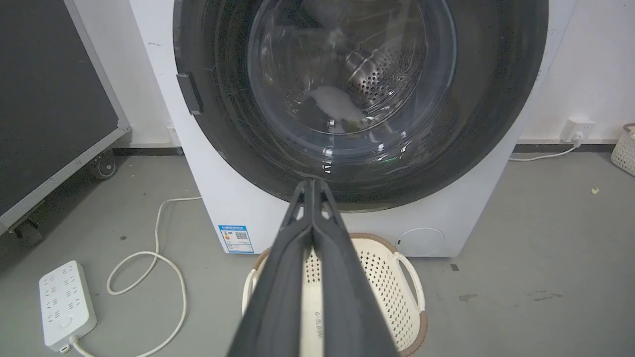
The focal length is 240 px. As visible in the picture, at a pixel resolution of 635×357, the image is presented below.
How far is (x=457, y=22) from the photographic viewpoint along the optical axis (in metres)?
0.307

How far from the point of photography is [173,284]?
60.5cm

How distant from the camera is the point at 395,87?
0.402 metres

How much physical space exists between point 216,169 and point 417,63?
40.6cm

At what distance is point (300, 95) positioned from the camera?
1.359 feet

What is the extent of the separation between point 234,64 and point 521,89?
397 mm

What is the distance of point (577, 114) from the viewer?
0.899 m

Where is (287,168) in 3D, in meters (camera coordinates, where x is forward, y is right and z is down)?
(0.427, -0.051, -0.008)

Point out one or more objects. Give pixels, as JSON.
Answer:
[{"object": "black wheeled case", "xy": [49, 99]}]

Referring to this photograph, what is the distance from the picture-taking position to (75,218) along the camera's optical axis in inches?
32.31

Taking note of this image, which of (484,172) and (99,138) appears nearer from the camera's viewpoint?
(484,172)

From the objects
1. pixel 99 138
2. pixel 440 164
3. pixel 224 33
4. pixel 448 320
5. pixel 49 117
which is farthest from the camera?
pixel 99 138

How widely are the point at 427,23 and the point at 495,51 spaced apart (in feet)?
0.325

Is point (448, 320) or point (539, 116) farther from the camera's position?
point (539, 116)

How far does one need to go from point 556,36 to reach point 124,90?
1.307m

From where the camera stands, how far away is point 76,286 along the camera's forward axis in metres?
0.576

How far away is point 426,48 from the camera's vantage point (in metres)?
0.358

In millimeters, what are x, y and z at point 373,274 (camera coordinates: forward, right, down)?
(545, 128, 231)
